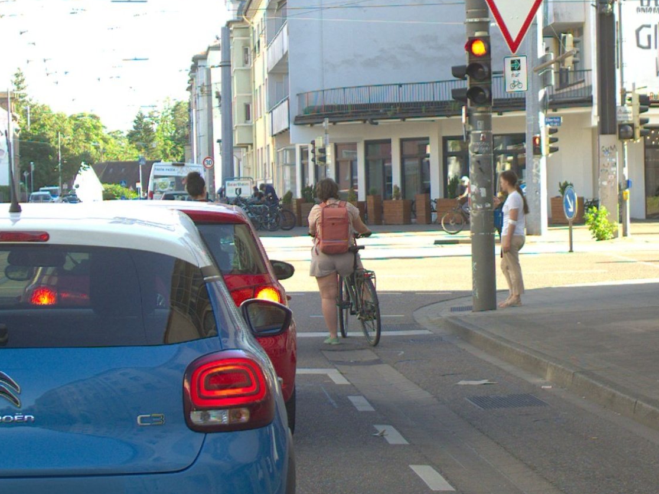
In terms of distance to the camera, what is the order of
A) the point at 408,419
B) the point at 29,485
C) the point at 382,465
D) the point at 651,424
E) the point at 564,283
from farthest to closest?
the point at 564,283 → the point at 408,419 → the point at 651,424 → the point at 382,465 → the point at 29,485

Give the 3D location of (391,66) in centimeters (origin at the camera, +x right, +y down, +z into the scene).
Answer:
(225, -656, 7393)

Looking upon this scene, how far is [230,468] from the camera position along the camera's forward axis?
566cm

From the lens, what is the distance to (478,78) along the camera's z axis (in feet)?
244

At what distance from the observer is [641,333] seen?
60.8ft

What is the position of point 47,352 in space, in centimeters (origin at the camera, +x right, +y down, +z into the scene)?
(-79, 29, 564)

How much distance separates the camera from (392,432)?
13.0 m

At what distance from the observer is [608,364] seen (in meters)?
15.8

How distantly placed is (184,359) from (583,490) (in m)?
5.13

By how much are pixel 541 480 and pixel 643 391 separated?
327cm

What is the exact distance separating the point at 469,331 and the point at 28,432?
16062mm

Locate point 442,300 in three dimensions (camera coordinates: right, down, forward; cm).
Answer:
(149, 69, 2676)

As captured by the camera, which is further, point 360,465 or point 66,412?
point 360,465

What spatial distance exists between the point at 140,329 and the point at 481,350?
546 inches

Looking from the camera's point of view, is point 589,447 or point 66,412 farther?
point 589,447

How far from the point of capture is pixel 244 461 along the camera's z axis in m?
5.70

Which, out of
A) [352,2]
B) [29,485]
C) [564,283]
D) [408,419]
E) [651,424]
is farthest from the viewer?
[352,2]

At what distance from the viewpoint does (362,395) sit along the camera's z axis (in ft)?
50.7

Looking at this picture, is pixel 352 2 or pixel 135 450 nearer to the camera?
pixel 135 450

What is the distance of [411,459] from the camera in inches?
462

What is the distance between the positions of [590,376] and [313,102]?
59356 mm

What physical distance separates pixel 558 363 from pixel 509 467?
16.1ft

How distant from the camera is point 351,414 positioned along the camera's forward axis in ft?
46.5
